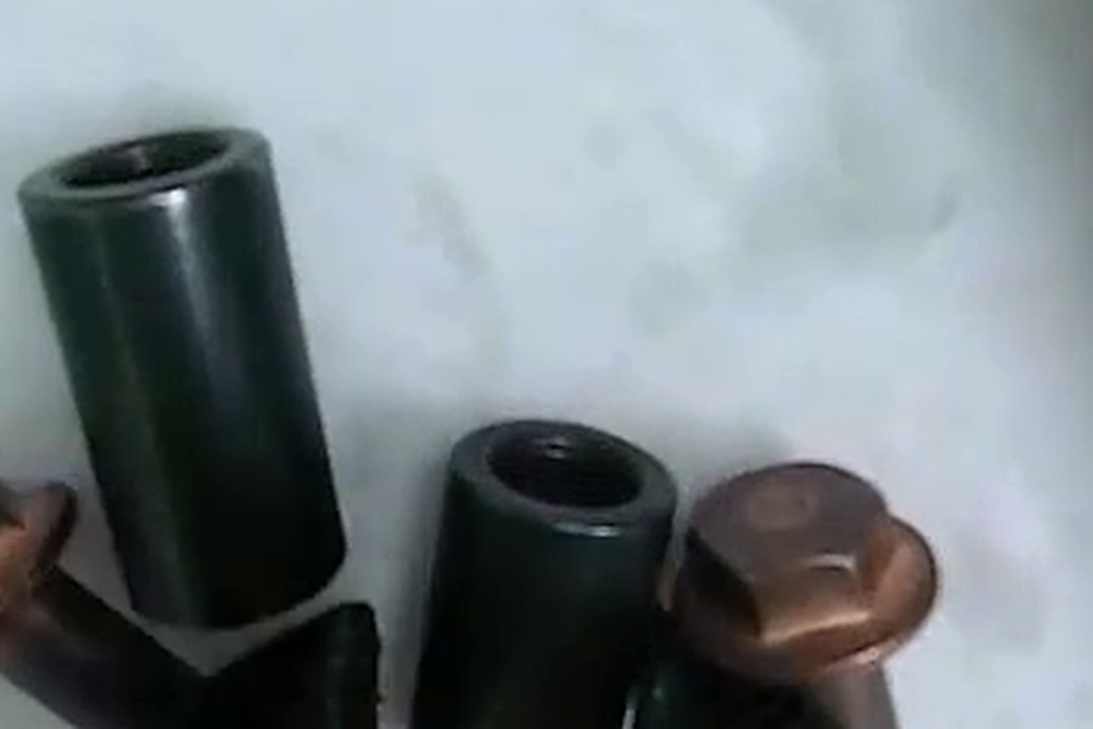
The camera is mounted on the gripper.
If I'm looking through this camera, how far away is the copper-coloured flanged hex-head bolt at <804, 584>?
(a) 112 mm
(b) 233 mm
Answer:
a
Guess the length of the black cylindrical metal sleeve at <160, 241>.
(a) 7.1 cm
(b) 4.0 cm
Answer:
b
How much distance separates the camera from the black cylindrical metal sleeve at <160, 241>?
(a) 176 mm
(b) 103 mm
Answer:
b
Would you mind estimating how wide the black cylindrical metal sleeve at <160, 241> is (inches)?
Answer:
0.7 in
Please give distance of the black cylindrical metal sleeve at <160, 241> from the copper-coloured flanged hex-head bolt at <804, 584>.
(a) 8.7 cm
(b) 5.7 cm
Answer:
b
